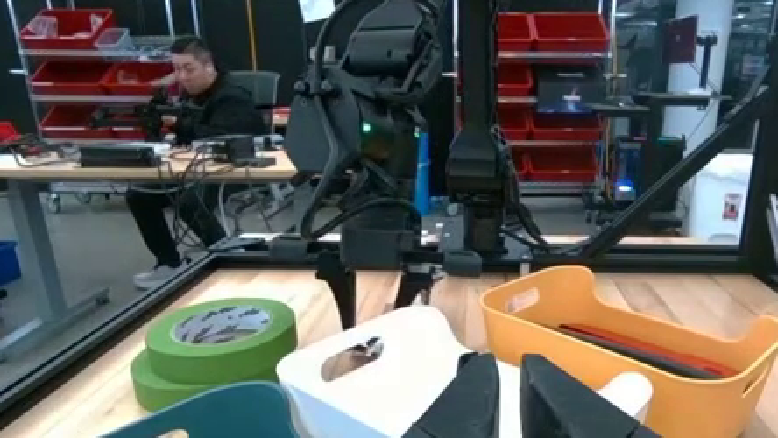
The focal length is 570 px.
### Lateral shift needed to align the end effector with the green tape roll at [219, 342]?
(1) right by 20.2 cm
(2) left by 20.2 cm
2

### How far away along the pointing direction is the green tape roll at [219, 342] from the gripper fingertips?
(1) 31.0 cm
(2) 16.9 cm
1

